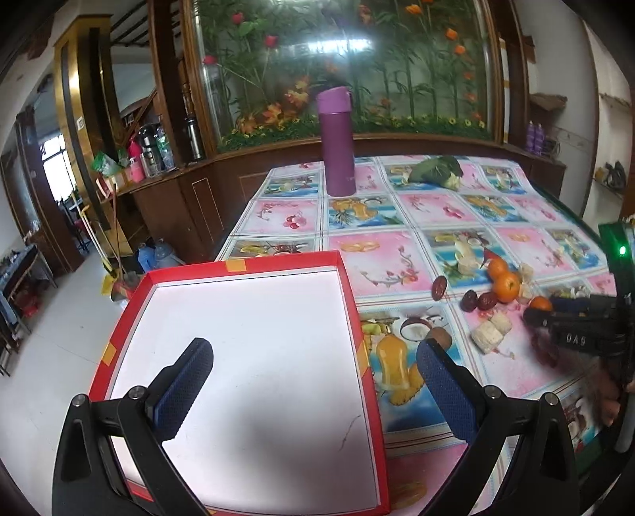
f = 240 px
Q: 400 millimetres: is the oranges seen at <506, 288> farther than that from the camera?
A: no
Q: Along the viewing direction, how far away is the red box seen at <349, 301>? A rough figure will do. Don't use digits.
A: two hundred thirty-four millimetres
Q: the spot at <346, 166> vs the spot at <395, 170>, which is further away
A: the spot at <395, 170>
